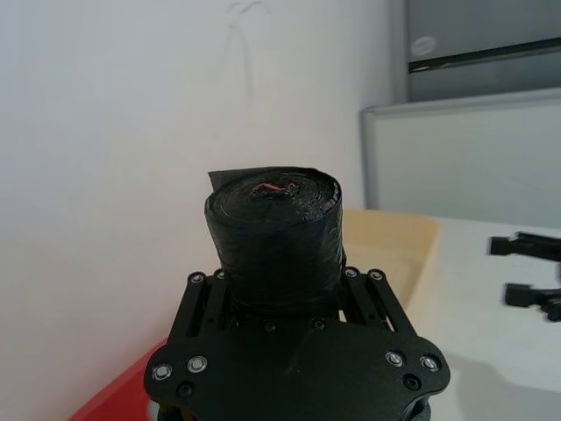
Relative to the point at <483, 216>, the point at <464, 47> is further back by 16.3 centimetres.
A straight line from the point at <464, 47> to the point at <390, 176> would be 46.3 centimetres long.
Measured in 3D, the distance from the point at <139, 288> to the point at <460, 80> is 107.3 centimetres.
The front-to-back separation from the point at <139, 288> back to the point at <460, 80> is 62.3 centimetres.
In this image, the depth of the point at <32, 124> is roughly 30.9 centimetres.
